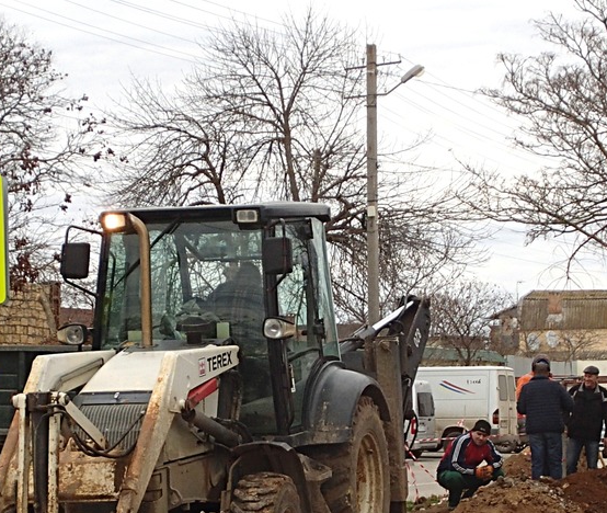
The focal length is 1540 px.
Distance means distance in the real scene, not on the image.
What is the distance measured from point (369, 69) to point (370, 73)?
0.33 ft

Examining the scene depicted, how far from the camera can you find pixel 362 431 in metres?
13.1

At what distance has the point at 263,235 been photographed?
12127mm

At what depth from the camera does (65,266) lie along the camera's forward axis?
1212cm

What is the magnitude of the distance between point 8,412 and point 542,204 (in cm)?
1186

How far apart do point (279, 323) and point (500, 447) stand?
31903 mm

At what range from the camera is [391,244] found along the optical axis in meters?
39.2

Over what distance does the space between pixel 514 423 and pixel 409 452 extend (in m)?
26.7

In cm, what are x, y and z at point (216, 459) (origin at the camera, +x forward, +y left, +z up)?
(1129, 64, -149)

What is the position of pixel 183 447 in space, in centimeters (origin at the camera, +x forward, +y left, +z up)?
(1079, 84, -134)

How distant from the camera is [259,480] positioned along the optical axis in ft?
35.5

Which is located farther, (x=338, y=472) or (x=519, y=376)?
(x=519, y=376)

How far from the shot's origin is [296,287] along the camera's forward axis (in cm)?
1263

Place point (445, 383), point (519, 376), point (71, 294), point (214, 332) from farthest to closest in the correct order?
point (519, 376) → point (445, 383) → point (71, 294) → point (214, 332)

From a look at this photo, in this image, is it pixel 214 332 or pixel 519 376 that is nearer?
pixel 214 332

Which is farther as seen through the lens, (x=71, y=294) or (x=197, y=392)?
(x=71, y=294)

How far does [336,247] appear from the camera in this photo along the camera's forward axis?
39.8m

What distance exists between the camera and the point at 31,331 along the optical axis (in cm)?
4128

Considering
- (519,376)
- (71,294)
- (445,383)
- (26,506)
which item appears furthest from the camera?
(519,376)

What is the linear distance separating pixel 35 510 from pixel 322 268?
3.98m

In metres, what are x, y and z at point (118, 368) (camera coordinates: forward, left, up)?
(10.96, 1.32, -0.80)

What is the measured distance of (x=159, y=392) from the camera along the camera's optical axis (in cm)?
1026

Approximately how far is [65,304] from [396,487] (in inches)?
1489
